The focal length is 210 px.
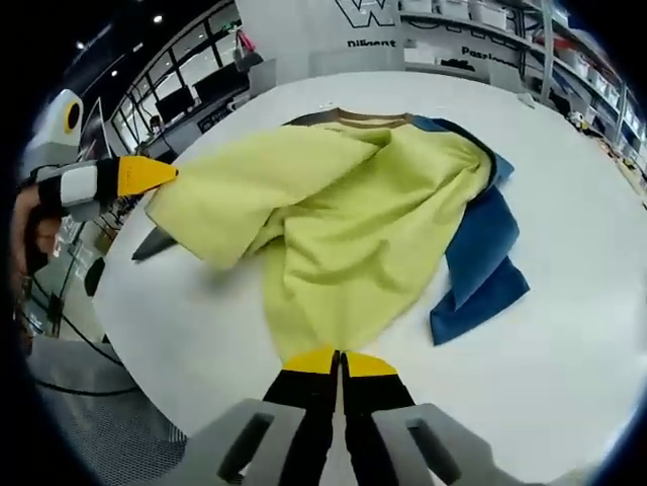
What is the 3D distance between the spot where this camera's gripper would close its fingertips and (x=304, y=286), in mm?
51

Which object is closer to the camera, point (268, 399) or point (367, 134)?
point (268, 399)

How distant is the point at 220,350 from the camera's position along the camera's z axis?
13.8cm

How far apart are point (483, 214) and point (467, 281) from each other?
76 mm

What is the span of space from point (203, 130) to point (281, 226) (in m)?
2.18

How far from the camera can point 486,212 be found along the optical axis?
150 mm

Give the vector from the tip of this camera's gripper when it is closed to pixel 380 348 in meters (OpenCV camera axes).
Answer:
(0.017, 0.004, -0.005)

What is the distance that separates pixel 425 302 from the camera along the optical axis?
0.13 m

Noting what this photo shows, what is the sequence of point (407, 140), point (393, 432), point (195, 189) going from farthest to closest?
point (407, 140), point (195, 189), point (393, 432)

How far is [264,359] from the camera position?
0.13m

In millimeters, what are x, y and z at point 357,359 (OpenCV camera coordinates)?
(11, 52, 96)

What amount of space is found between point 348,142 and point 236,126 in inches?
19.41

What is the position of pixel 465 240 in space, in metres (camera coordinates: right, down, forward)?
(0.102, -0.011, 0.145)

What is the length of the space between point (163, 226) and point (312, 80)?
97.4 centimetres

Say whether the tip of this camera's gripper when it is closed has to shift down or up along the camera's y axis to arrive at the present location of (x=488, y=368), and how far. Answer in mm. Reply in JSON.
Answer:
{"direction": "down", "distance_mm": 18}

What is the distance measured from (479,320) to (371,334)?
7.4 centimetres

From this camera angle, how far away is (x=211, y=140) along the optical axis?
45.8 cm

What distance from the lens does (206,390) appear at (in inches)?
4.69

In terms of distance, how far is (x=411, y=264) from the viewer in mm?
141

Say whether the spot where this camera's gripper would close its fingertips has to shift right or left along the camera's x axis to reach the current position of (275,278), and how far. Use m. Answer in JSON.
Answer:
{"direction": "left", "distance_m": 0.058}

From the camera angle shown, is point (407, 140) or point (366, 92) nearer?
point (407, 140)

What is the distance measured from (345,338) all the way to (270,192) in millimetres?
117

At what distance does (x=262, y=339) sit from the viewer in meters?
0.14

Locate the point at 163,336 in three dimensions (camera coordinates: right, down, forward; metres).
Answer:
(-0.175, 0.084, 0.151)

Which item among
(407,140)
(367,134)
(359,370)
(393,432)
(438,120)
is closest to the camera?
(393,432)

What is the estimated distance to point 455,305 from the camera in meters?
0.12

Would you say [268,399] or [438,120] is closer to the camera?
[268,399]
